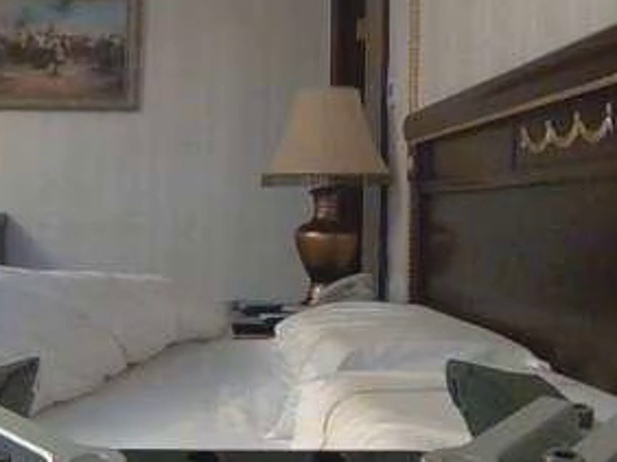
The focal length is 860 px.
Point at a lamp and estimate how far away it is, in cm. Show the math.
Position in the image: (329, 152)
Edges: (295, 95), (356, 259)
Size in the image = √((356 - 295)² + (259 - 95)²) = 175 px
Actual size ≈ 57.0 cm
Depth = focal length × actual size / size in the image = 860 × 57.0 / 175 = 280.1 cm
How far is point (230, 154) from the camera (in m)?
4.068
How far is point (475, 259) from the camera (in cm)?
185.9
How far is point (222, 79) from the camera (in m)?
4.083
